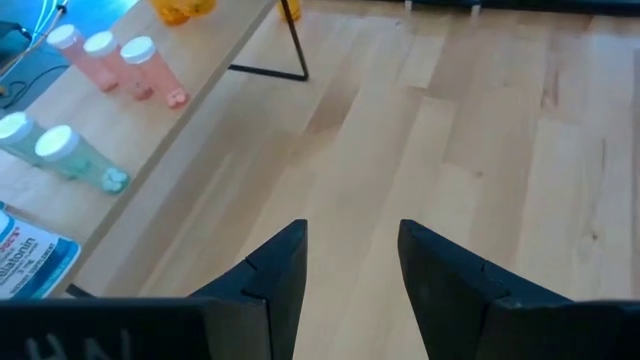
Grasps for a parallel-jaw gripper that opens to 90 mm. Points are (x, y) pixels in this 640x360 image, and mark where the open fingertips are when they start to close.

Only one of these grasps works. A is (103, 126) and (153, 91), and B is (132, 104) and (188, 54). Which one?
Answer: B

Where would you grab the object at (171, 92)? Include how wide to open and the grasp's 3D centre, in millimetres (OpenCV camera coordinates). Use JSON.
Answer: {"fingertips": [[133, 91], [180, 61]], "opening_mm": 49, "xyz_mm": [-147, -95, 285]}

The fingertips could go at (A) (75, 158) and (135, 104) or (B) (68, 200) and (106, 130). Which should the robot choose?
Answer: B

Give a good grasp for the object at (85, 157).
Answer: [[60, 208], [109, 124]]

